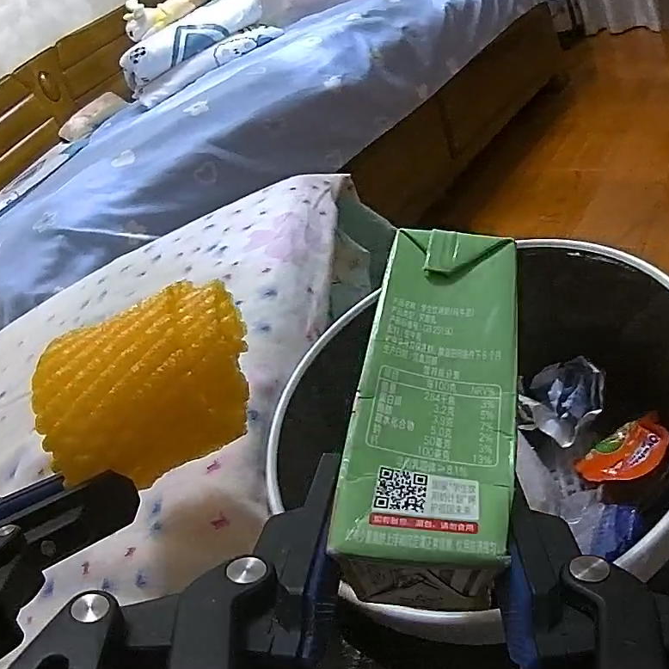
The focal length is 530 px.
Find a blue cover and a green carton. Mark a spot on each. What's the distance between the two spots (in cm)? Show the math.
Blue cover: pixel (297, 106), depth ≈ 83.3 cm
Green carton: pixel (426, 481), depth ≈ 9.4 cm
Gap across the image ≈ 46.0 cm
Depth gap = 83.3 - 9.4 = 73.9 cm
Straight-line distance = sqrt(gap across the image^2 + depth gap^2) = sqrt(46.0^2 + 73.9^2) = 87.0 cm
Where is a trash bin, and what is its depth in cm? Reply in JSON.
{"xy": [598, 303], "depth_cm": 26.5}
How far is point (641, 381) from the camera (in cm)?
26.8
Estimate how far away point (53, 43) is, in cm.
196.3
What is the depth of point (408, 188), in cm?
112.8
